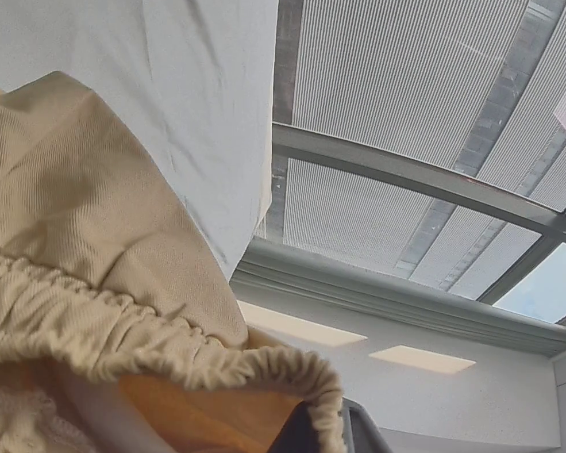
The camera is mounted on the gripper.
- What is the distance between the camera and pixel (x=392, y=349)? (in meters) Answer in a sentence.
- The estimated depth of pixel (x=392, y=349) from the camera is 1.909 m.
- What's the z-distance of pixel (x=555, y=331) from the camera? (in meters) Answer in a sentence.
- The distance from the camera to pixel (x=555, y=331) is 1.582 m.
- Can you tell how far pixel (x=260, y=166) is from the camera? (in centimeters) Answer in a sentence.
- The distance between the lens and pixel (x=260, y=166) is 130.5 cm.
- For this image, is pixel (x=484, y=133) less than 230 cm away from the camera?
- Yes.
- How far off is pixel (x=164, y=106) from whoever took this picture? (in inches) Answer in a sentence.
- Pixel (x=164, y=106) is at a depth of 22.6 in.
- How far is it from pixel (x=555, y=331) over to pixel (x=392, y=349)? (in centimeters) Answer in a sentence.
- The actual distance between pixel (x=555, y=331) and pixel (x=392, y=349) is close to 129.7 cm.
